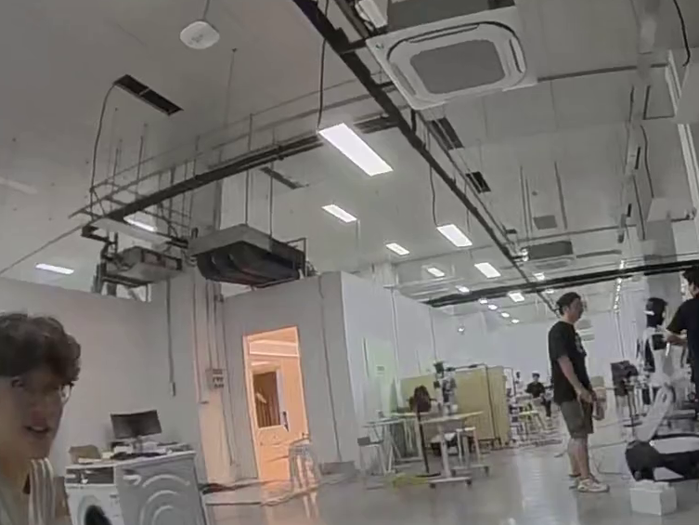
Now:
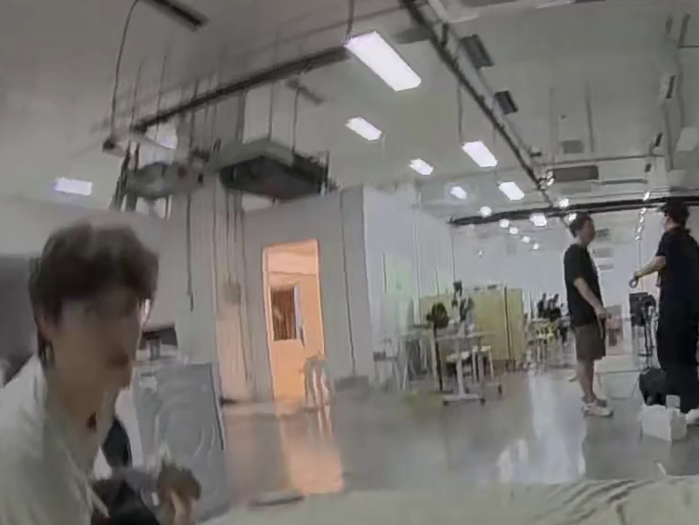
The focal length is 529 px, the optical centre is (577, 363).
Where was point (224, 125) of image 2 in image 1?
[201, 212]
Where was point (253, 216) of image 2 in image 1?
[233, 301]
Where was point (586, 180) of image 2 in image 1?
[560, 255]
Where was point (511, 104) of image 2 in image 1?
[482, 184]
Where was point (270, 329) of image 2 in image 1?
[253, 414]
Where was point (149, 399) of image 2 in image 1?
[134, 489]
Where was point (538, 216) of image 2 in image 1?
[516, 293]
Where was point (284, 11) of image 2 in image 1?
[257, 97]
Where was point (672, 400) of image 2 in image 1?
[660, 474]
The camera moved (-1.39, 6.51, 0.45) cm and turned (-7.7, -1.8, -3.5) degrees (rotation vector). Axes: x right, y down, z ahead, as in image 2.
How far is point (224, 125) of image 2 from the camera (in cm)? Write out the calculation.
Same point in image 1: (201, 212)
Lens distortion: too large to triangulate
Depth by eye: about 634.8 cm
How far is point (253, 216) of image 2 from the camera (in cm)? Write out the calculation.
Same point in image 1: (233, 301)
Lens distortion: too large to triangulate
Depth by eye: about 702.6 cm
